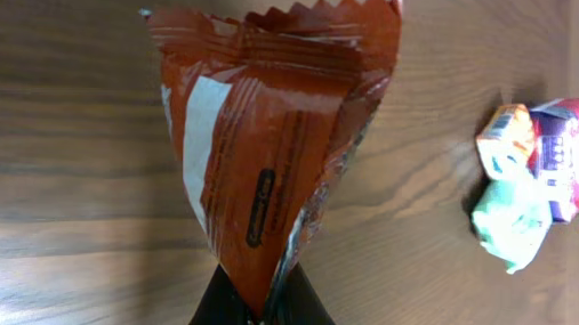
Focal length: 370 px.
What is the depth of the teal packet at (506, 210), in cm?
37.0
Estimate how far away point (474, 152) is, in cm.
38.5
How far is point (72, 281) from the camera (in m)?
0.157
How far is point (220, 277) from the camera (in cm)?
7.6
